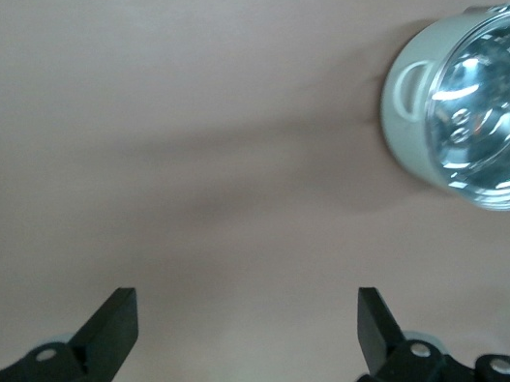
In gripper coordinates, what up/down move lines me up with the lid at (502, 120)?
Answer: up by 3.1 inches
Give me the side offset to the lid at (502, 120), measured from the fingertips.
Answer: right by 11.2 inches
